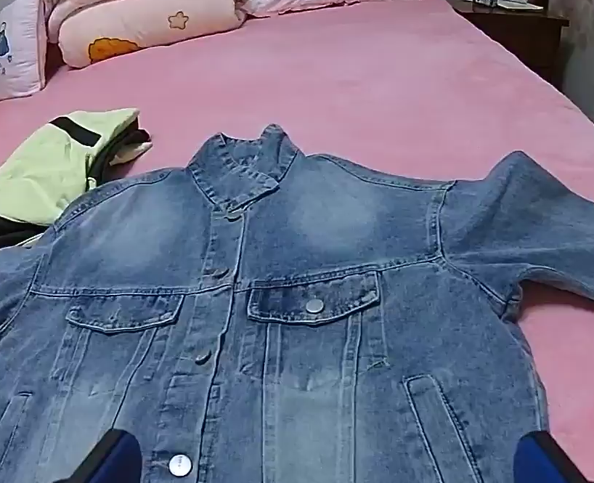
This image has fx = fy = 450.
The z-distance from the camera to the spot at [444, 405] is 30.0cm.
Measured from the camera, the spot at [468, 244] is 42.7cm away.
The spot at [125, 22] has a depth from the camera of 129.1cm.
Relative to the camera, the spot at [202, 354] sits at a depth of 38.3cm.
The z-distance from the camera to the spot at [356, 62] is 92.9cm.
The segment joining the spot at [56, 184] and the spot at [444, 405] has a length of 60.3cm.
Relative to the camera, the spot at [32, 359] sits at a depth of 39.7cm.
